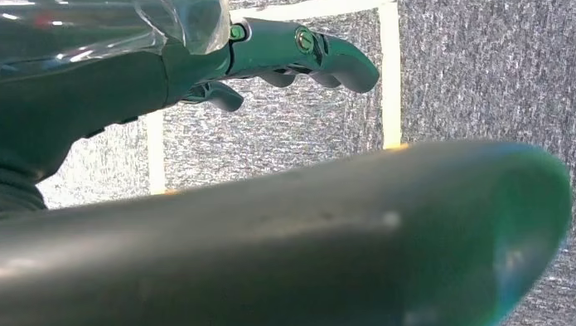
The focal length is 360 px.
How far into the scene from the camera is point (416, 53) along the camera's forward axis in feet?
1.150

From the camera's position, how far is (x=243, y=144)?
1.328ft

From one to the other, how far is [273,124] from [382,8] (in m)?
0.160

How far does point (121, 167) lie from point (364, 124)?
0.304 meters

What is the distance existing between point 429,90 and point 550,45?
0.106 meters

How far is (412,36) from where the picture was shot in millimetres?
350

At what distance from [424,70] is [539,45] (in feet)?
0.322

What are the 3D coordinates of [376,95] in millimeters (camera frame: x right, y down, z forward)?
(90, -68, 364)

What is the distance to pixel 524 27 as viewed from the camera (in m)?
0.320

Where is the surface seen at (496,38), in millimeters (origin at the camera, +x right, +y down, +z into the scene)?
(191, -114, 328)

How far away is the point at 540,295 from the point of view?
34.2 cm

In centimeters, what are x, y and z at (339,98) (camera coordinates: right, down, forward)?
(5.3, -6.7, 37.1)

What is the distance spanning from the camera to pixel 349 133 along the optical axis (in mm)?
373

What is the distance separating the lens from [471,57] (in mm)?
337

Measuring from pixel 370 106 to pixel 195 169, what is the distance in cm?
21.5

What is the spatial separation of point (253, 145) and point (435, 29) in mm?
219

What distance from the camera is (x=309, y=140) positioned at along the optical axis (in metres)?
0.384

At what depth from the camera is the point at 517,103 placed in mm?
329
